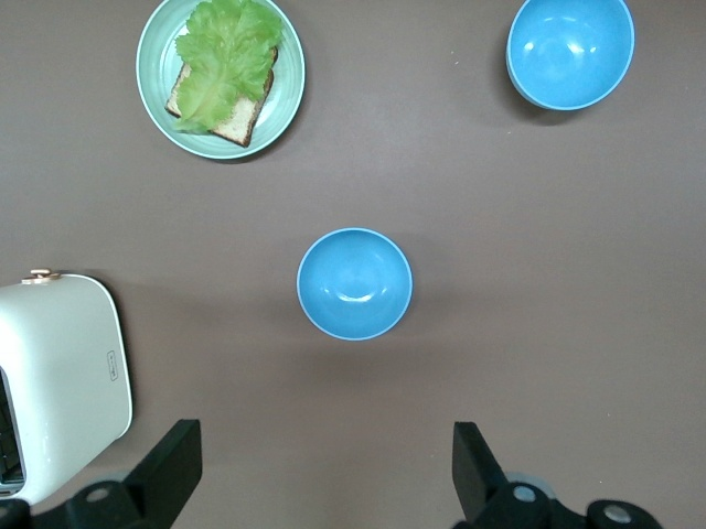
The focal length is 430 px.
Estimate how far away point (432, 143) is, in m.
0.528
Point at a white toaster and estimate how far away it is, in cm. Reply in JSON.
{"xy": [64, 391], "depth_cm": 45.5}
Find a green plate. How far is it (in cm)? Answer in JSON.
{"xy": [158, 66], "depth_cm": 52.1}
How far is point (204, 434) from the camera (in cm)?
59.4
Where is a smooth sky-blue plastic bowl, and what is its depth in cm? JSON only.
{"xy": [569, 46], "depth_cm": 50.1}
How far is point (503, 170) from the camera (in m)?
0.529
